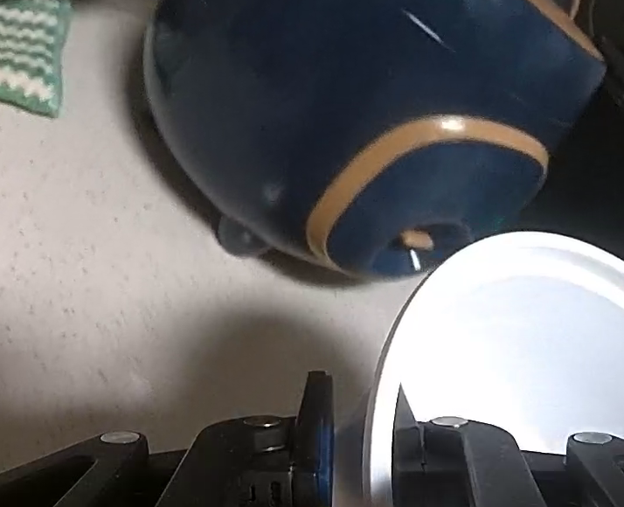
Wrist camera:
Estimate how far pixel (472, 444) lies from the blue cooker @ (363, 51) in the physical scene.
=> 6.8 in
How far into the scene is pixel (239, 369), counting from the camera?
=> 11.1 in
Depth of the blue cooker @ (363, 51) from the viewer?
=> 9.3 in
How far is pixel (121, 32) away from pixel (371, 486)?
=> 14.7 in
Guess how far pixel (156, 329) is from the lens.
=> 10.5 in
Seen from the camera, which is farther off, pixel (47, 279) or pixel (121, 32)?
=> pixel (121, 32)
